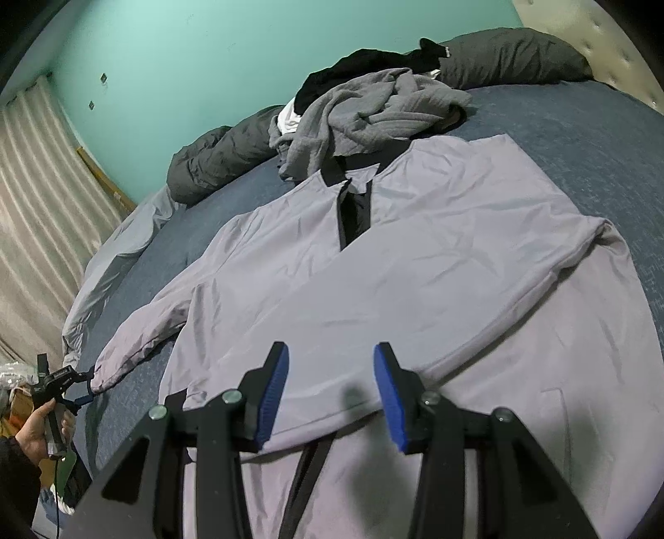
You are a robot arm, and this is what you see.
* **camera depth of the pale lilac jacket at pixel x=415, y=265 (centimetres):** 20.5
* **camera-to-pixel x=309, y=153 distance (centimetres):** 43.4
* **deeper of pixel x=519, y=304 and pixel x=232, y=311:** pixel x=232, y=311
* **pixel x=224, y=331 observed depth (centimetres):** 28.3
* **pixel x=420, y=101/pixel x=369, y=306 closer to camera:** pixel x=369, y=306
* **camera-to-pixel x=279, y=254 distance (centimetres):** 32.9
